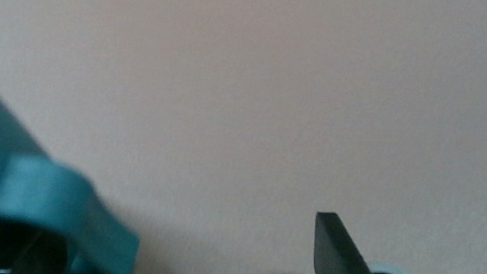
L/R offset from the fingertips to the cup handle at x=53, y=215 = Left by 1.3 inches.
vertical error from the tool axis to the cup handle at x=53, y=215, wrist view = Up by 1.1 inches.
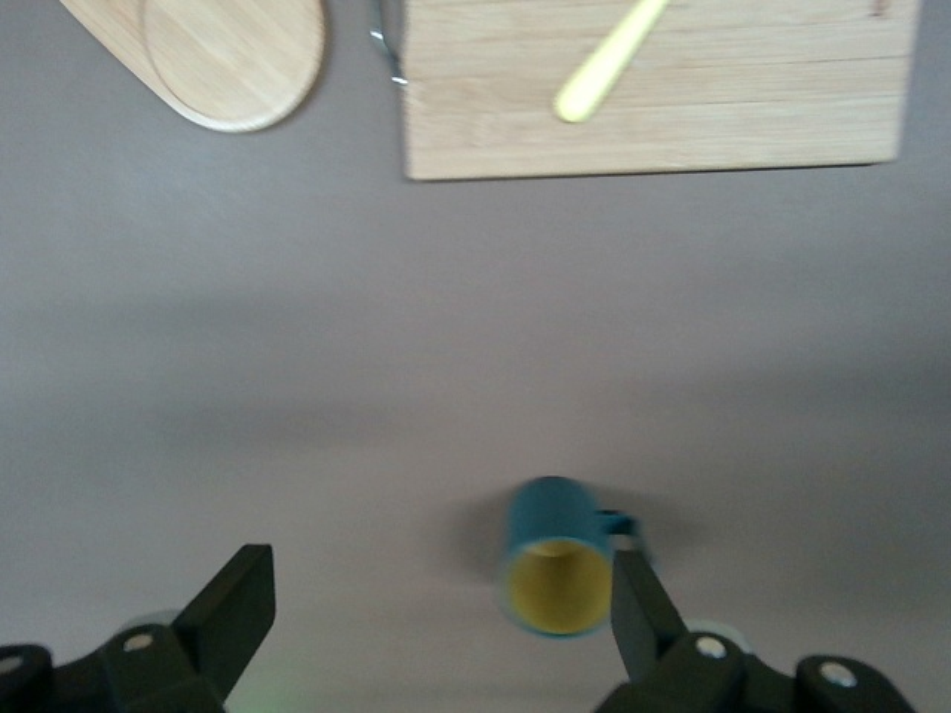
L/R offset from the fingertips to the dark teal cup = Right by 2.9 inches.
